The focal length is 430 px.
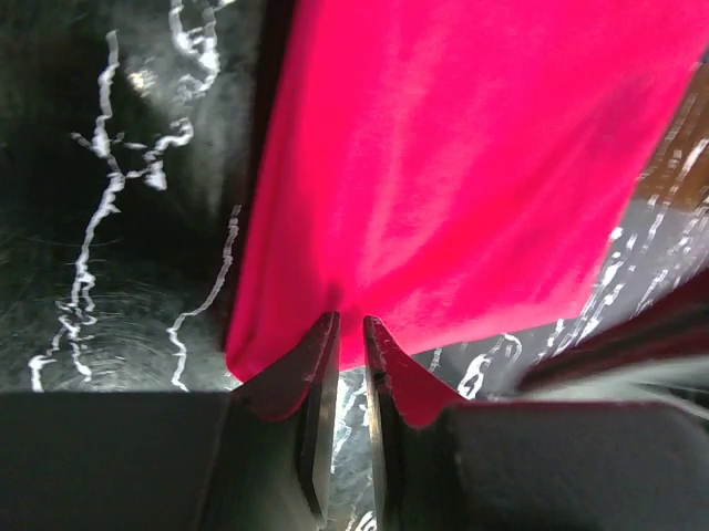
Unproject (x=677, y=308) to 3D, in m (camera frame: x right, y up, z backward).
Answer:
(0.107, -0.013, -0.143)

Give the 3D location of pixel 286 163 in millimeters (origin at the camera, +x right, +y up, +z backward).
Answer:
(-20, 30, -121)

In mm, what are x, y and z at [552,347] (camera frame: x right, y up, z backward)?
(156, -62, -342)

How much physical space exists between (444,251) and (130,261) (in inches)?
4.60

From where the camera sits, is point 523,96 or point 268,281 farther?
point 523,96

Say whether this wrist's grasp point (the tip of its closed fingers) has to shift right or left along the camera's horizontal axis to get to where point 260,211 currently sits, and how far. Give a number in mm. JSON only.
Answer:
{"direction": "left", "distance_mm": 26}

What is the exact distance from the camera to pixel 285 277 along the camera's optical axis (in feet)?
0.445

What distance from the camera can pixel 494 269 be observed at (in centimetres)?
20.2

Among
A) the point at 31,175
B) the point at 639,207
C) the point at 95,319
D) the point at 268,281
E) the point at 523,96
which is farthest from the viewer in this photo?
the point at 639,207

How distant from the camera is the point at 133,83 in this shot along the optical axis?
3.63 inches

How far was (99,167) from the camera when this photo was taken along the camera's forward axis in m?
0.096

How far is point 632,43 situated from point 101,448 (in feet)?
0.773

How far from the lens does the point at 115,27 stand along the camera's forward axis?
8.6 centimetres

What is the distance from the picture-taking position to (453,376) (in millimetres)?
258

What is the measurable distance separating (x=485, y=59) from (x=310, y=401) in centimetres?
12.6

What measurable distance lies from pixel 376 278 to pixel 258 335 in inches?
1.84

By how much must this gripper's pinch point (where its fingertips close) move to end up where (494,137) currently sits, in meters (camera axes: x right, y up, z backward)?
(0.056, 0.071, -0.018)

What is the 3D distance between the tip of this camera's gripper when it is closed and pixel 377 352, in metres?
0.041

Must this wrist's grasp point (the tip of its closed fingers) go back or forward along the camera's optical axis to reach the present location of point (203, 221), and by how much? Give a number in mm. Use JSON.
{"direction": "back", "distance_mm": 32}

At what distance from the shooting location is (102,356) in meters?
0.118

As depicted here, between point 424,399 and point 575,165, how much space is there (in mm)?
176

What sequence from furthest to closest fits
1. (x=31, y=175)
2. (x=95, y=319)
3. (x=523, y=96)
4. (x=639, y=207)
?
(x=639, y=207), (x=523, y=96), (x=95, y=319), (x=31, y=175)

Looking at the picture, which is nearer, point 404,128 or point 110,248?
point 110,248

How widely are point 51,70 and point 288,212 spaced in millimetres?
63

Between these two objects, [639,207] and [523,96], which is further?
[639,207]

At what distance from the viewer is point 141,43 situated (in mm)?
90

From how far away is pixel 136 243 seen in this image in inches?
4.29
